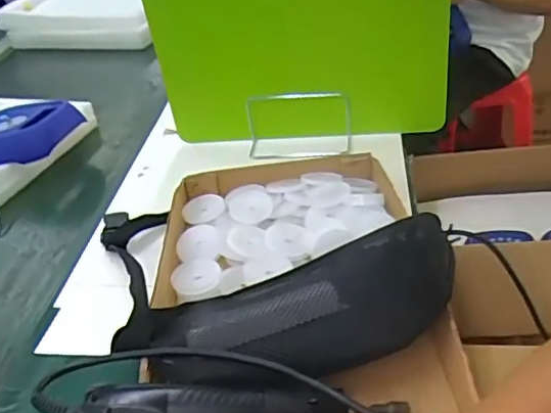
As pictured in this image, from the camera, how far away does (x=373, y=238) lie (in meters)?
0.58

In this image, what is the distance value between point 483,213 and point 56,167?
101.7 centimetres

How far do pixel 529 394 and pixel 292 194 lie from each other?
42.1 centimetres

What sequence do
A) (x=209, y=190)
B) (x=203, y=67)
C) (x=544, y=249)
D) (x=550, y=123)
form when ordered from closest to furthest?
(x=209, y=190)
(x=203, y=67)
(x=544, y=249)
(x=550, y=123)

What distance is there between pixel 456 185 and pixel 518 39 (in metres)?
0.38

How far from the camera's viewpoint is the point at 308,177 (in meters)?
0.73

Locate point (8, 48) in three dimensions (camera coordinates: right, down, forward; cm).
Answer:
(-61.7, -36.7, 141.8)

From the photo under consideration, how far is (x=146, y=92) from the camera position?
108.1 cm

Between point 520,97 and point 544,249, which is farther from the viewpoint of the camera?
point 520,97

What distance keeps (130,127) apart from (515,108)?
1058 mm

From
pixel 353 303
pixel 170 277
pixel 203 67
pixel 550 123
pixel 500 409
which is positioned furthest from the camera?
pixel 550 123

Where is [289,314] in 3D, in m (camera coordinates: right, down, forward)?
(0.013, 0.095, 0.524)

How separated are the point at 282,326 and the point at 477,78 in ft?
3.76

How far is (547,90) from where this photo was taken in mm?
1736

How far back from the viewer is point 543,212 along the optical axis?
144.1cm

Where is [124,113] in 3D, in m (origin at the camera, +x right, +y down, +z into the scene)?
(-0.264, -0.162, 1.057)

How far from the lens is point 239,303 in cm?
54.1

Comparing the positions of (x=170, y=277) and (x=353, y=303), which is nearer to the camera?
(x=353, y=303)

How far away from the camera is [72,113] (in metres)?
0.91

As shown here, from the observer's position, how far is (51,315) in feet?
2.05

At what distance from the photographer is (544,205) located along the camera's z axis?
1.44 meters

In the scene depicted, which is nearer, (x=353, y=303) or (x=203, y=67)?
(x=353, y=303)

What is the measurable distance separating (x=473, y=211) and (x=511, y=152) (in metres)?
0.17
